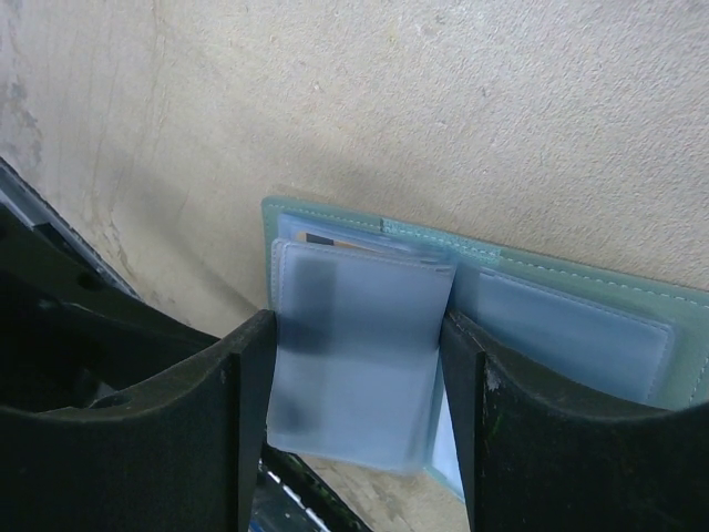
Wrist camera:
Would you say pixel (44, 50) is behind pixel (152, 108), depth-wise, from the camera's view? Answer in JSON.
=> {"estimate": true}
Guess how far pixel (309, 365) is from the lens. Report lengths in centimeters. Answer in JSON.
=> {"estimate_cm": 15}
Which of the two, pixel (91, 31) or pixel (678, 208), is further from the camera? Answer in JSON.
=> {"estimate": "pixel (91, 31)"}
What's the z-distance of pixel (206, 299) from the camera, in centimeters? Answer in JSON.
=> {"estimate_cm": 25}
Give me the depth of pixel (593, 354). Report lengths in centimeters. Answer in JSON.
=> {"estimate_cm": 12}
